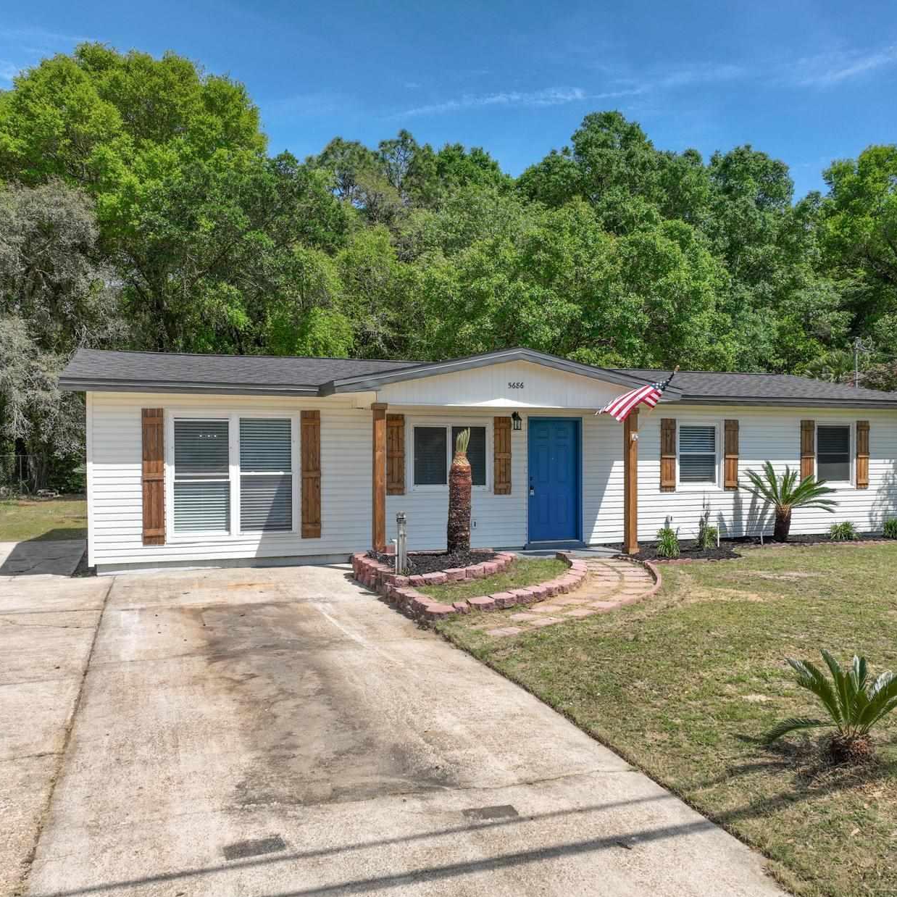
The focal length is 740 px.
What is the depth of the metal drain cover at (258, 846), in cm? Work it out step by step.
Endpoints: (222, 853), (285, 842)
Actual size ~ 25.3 cm
Apparent size = sqrt((285 - 222)**2 + (853 - 842)**2) = 64 px
Distance from the camera = focal length * actual size / apparent size = 740 * 25.3 / 64 = 292.5 cm
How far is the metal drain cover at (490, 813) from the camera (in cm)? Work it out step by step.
Endpoints: (463, 815), (517, 810)
Actual size ~ 23.6 cm
Apparent size = sqrt((517 - 463)**2 + (815 - 810)**2) = 54 px
Distance from the camera = focal length * actual size / apparent size = 740 * 23.6 / 54 = 323.4 cm
